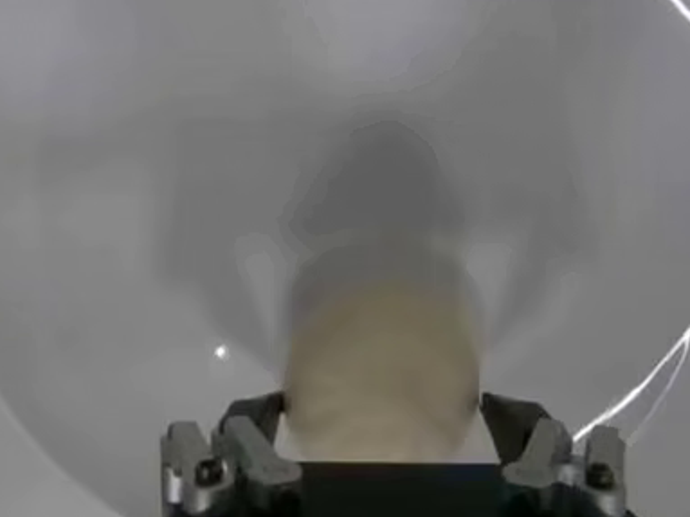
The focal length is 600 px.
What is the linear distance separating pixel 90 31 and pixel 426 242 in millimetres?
156

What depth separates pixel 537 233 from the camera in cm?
25.9

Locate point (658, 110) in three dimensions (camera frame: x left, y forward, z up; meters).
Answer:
(-0.131, 0.247, 0.062)

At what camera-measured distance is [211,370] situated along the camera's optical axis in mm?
252

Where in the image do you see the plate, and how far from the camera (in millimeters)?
(78, 204), 238 millimeters

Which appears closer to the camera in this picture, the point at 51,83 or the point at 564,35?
the point at 51,83

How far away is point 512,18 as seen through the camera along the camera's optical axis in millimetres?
251

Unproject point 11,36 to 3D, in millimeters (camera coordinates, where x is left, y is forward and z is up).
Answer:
(122, 222, 81)

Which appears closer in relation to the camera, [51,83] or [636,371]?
[51,83]

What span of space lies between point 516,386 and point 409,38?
0.155 m

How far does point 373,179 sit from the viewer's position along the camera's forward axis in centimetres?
25.4

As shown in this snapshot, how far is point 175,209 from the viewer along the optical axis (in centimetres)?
24.6

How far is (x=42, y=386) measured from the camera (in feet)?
0.787

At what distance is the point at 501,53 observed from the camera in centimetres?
25.4

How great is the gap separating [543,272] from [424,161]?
0.071 m

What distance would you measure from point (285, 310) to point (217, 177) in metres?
0.062

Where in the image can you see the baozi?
(382, 357)

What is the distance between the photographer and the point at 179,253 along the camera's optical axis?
0.809 ft
